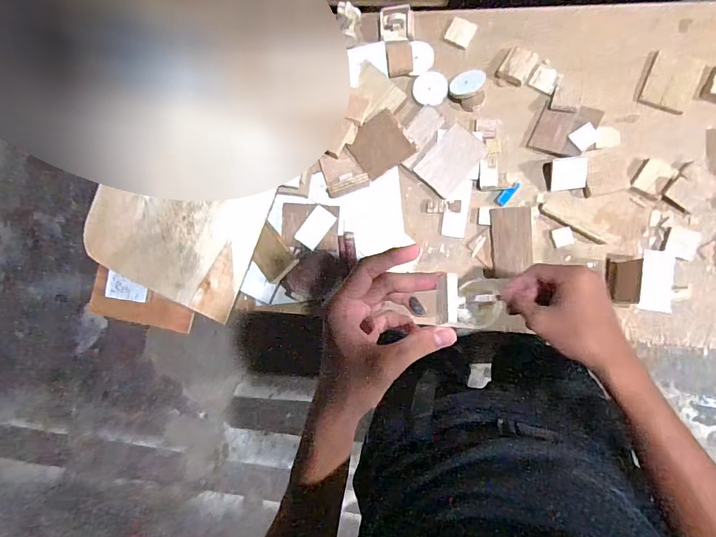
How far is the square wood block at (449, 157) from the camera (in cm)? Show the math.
Endpoints: (472, 134), (429, 187)
True size ≈ 11.1 cm
Size in pixels = √((472 - 429)² + (187 - 134)²) = 68 px
Focal length ≈ 420 px
Distance from the camera = focal length × true size / size in pixels = 420 × 11.1 / 68 = 68.6 cm
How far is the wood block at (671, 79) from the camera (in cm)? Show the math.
Endpoints: (681, 55), (661, 110)
True size ≈ 9.0 cm
Size in pixels = √((681 - 661)² + (110 - 55)²) = 59 px
Distance from the camera = focal length × true size / size in pixels = 420 × 9.0 / 59 = 64.1 cm
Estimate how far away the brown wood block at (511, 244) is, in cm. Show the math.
Endpoints: (513, 206), (515, 274)
True size ≈ 10.7 cm
Size in pixels = √((515 - 513)² + (274 - 206)²) = 68 px
Distance from the camera = focal length × true size / size in pixels = 420 × 10.7 / 68 = 66.1 cm
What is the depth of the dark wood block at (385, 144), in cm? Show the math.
Endpoints: (355, 160), (402, 127)
True size ≈ 9.4 cm
Size in pixels = √((402 - 355)² + (160 - 127)²) = 57 px
Distance from the camera = focal length × true size / size in pixels = 420 × 9.4 / 57 = 69.3 cm
